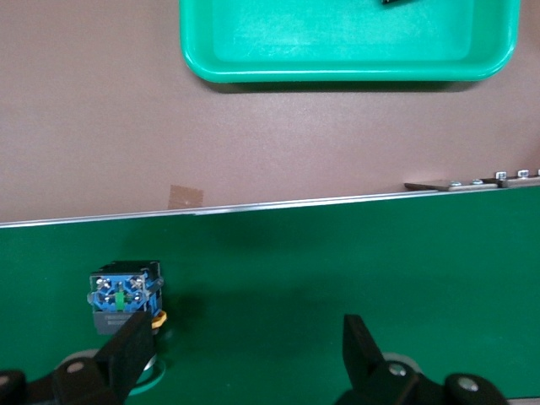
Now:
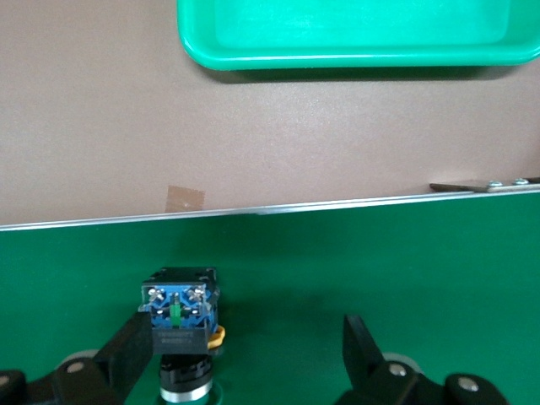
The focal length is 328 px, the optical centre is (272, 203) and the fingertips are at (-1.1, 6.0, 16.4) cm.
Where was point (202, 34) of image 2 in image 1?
[202, 49]
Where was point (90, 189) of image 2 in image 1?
[98, 188]
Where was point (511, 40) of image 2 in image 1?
[473, 58]
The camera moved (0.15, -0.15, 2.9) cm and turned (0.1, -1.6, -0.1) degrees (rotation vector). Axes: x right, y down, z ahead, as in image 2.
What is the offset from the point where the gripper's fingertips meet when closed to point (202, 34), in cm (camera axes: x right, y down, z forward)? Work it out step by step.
Same point in image 1: (202, 49)
Lens distortion: small, but there's too little parallax to triangulate reliably
Depth ≈ 22.7 cm
Right of the camera ≈ -4.9 cm
Down from the camera ≈ -11.9 cm
Offset = (right, down, depth) - fingertips = (-4.9, -11.9, 22.7) - (-1.1, 6.0, 16.4) = (-3.8, -17.9, 6.3) cm
If I closed now, would that point be between the fingertips? no
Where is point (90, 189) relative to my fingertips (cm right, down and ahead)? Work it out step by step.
Same point in image 1: (98, 188)
Lens distortion: small
Corrected for the turn = (98, 188) rotated by (-0.1, 1.6, 0.1) degrees = (110, 188)
Disparity in x = 110 - 90 = 20 px
Pixels from centre = 110 - 272 = -162 px
Depth = (focal length · move right - pixels from centre · move ahead) / disparity = (328 · 0.15 - (-162) · 2.9) / 20 = (49.2 - (-469.8)) / 20 = 519 / 20 = 25.9 cm
Right of the camera ≈ -14.5 cm
Down from the camera ≈ -1.2 cm
Offset = (right, down, depth) - fingertips = (-14.5, -1.2, 25.9) - (-1.1, 6.0, 16.4) = (-13.4, -7.2, 9.5) cm
If I closed now, would that point be between the fingertips? no
